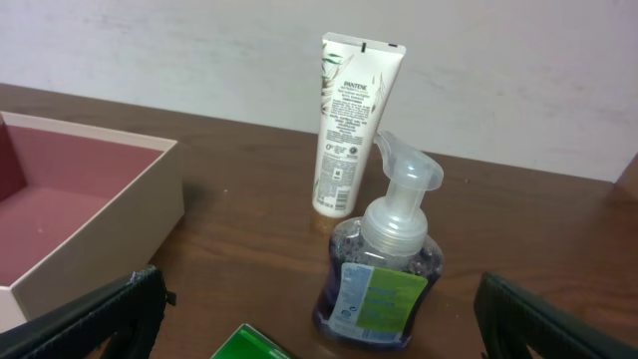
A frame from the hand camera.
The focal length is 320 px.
Provide the 3D position vector of the white tube in the camera's frame, axes x right, y down, z forward, in centimeters. (4.0, -10.7, 29.3)
Where would the bottle be in the camera's coordinate system (x right, y down, z forward)? Give x, y, z in centimeters. (4.4, 4.9, 20.3)
